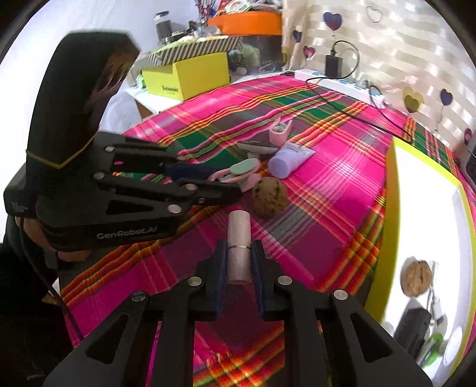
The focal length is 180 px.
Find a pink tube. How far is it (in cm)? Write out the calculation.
Location: (239, 238)
Opposite edges: (227, 247), (250, 247)
Size in pixels = 250 - 227 = 23 px
True size ≈ 1.5 cm
Depth = focal length * true size / size in pixels = 180 * 1.5 / 23 = 11.7 cm
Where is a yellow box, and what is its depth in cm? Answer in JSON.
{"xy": [190, 77], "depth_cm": 33.1}
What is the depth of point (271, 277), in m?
0.08
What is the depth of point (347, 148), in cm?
20.2
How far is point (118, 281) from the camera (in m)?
0.12
